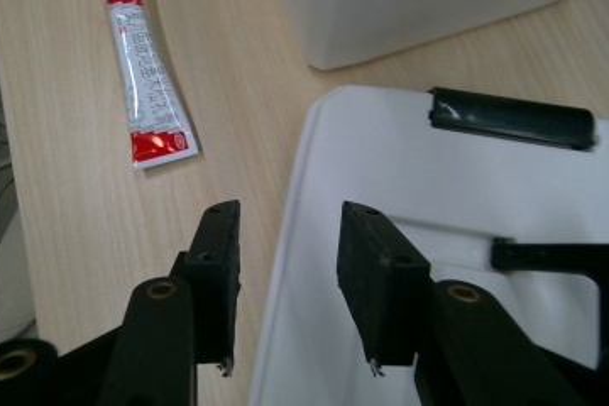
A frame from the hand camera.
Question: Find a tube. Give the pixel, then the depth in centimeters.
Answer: 151,87, 19.5 cm

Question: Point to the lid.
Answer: 422,178

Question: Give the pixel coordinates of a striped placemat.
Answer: not in this picture

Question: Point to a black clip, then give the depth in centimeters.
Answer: 513,119, 16.0 cm

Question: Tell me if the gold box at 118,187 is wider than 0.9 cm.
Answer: can't see any gold box

